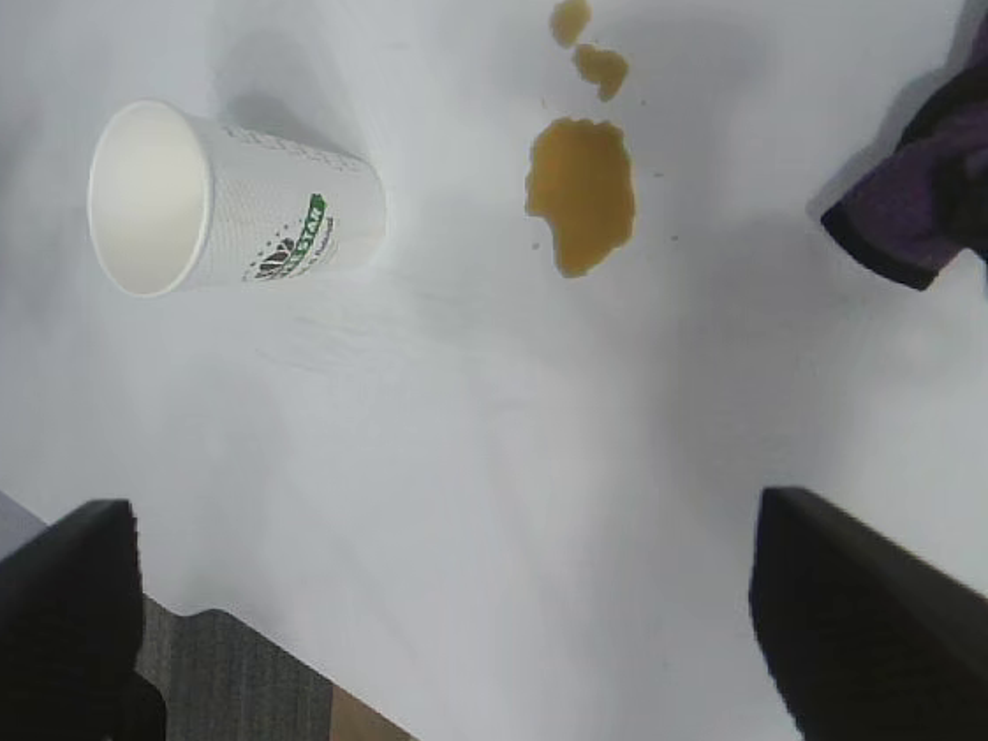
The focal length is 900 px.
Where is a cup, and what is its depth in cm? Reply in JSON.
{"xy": [231, 199], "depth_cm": 33.5}
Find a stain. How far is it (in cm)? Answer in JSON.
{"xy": [580, 190], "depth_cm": 36.4}
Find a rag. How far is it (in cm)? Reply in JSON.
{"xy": [918, 199], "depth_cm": 25.9}
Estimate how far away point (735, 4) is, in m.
0.324
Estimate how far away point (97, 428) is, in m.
0.597
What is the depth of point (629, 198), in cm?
35.0
